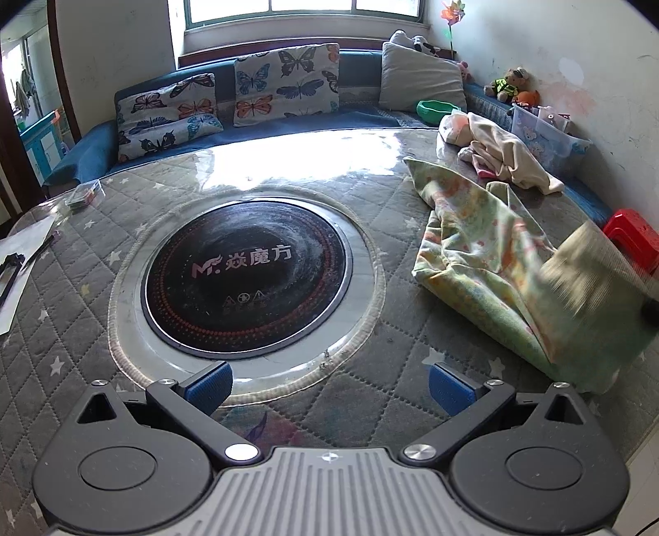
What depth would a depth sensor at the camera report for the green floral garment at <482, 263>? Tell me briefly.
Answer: Approximately 27.8 cm.
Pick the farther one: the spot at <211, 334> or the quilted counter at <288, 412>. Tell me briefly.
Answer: The spot at <211, 334>, I'd say.
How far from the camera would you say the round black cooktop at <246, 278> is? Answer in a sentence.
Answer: That's 30.6 cm.
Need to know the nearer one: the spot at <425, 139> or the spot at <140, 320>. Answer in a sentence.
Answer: The spot at <140, 320> is closest.
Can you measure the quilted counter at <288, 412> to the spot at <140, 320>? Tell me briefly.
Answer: Somewhere around 18.0 cm.
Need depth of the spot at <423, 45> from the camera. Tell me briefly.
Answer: Somewhere near 151.2 cm.
